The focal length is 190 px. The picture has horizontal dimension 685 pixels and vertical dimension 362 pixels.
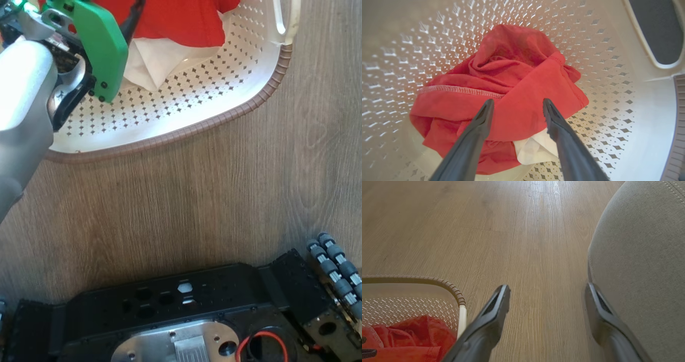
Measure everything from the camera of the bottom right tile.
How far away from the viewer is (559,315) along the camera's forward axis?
45.5 cm

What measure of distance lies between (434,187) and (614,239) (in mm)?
735

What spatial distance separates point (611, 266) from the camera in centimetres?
30.7

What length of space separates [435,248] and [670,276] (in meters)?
0.556

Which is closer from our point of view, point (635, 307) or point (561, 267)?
point (635, 307)

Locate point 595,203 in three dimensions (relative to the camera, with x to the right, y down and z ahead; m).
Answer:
(0.318, -0.303, 0.788)

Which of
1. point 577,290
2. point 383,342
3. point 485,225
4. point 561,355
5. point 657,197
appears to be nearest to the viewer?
point 657,197

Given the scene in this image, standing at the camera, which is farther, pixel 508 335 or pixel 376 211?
pixel 376 211

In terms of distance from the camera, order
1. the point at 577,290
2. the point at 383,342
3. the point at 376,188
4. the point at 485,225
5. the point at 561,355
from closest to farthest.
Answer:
the point at 383,342
the point at 561,355
the point at 577,290
the point at 485,225
the point at 376,188

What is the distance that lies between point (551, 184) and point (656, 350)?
2.709 ft

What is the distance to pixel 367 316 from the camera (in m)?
0.325

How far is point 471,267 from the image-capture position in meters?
0.527

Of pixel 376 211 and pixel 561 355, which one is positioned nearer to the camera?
pixel 561 355

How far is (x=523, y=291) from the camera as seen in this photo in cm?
49.2

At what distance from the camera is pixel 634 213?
25.7 centimetres

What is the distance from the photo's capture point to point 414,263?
20.65 inches

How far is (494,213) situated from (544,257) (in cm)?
26.6

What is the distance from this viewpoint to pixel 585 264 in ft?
1.837

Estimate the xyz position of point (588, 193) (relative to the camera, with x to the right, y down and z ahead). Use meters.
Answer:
(0.303, -0.366, 0.835)

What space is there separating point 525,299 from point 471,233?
0.933ft

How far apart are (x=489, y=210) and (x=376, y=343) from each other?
0.513 meters

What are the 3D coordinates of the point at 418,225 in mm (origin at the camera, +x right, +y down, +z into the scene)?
(-328, -145, 617)

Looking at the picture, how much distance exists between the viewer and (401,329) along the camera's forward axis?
341mm
